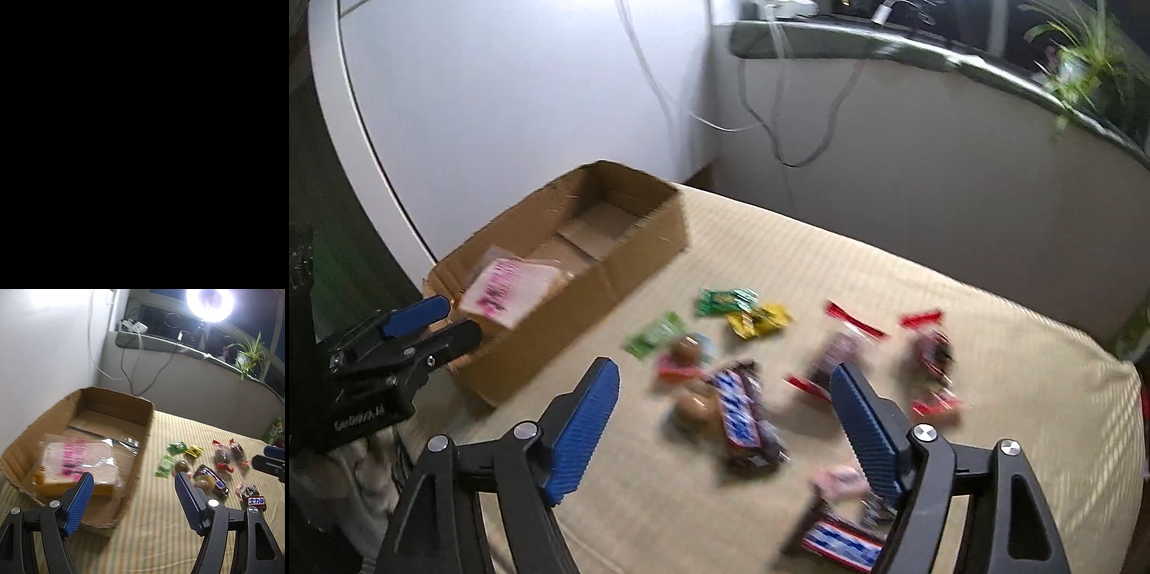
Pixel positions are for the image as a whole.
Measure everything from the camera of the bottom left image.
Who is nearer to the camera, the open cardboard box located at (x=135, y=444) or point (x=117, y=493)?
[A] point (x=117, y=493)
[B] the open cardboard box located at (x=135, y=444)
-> A
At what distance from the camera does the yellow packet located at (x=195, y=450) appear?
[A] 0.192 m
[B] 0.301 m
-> B
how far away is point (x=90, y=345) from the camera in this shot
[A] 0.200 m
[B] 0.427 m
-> B
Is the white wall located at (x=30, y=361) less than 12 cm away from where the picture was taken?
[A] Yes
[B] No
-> B
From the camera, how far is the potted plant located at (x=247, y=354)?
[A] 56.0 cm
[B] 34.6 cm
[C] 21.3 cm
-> A
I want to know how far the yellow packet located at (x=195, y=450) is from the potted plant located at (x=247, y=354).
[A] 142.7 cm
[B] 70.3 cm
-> B
